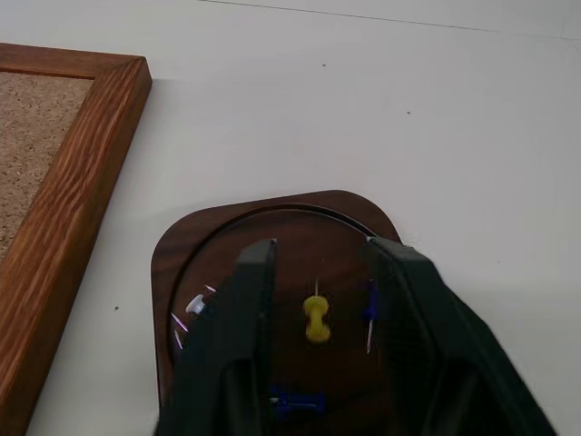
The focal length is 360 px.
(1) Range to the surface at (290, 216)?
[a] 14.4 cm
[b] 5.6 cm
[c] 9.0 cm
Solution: a
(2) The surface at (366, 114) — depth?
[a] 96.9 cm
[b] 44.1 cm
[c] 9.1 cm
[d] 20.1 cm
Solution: d
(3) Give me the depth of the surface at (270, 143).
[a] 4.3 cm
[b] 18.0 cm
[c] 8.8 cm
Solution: b
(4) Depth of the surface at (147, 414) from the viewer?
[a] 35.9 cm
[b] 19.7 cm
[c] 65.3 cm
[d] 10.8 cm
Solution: d
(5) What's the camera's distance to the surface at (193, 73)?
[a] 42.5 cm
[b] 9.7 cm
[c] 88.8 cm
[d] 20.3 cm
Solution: d
